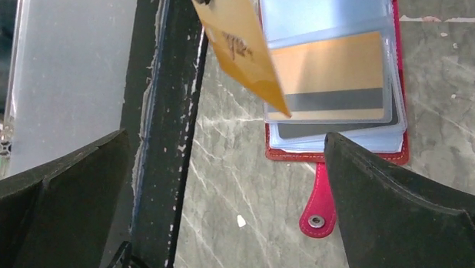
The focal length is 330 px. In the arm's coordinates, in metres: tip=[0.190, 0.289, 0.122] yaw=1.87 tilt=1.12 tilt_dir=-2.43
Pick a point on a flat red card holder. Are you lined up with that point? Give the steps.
Flat red card holder: at (332, 54)
Spot straight below the gripper: (331, 137)
Error right in the picture ≈ 0.009 m
Error up in the picture ≈ 0.056 m
Picture right, in the arm's axes = (cos(yaw), sin(yaw)) = (cos(1.87), sin(1.87)) = (-0.295, 0.956)
Picture up, in the arm's axes = (-sin(yaw), cos(yaw)) = (-0.956, -0.295)
Move = error right × picture right + error up × picture up = 0.009 × (-0.295, 0.956) + 0.056 × (-0.956, -0.295) = (-0.056, -0.008) m
New position = tip + move = (0.190, 0.289) + (-0.056, -0.008) = (0.134, 0.281) m
Length of the move = √((-0.056)² + (-0.008)²) = 0.057 m
Lined up (within 0.02 m)? 0.057 ≥ 0.02, so no
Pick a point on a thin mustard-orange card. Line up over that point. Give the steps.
Thin mustard-orange card: at (240, 47)
Spot straight below the gripper: (331, 137)
Error right in the picture ≈ 0.011 m (as if seen from straight overhead; perspective puts the point's pixel left of the landing spot)
Error up in the picture ≈ 0.040 m
Picture right, in the arm's axes = (cos(yaw), sin(yaw)) = (cos(1.87), sin(1.87)) = (-0.295, 0.956)
Picture up, in the arm's axes = (-sin(yaw), cos(yaw)) = (-0.956, -0.295)
Move = error right × picture right + error up × picture up = 0.011 × (-0.295, 0.956) + 0.040 × (-0.956, -0.295) = (-0.041, -0.001) m
New position = tip + move = (0.190, 0.289) + (-0.041, -0.001) = (0.149, 0.288) m
Length of the move = √((-0.041)² + (-0.001)²) = 0.041 m
Lined up to begin with (within 0.02 m)? 0.041 ≥ 0.02, so no
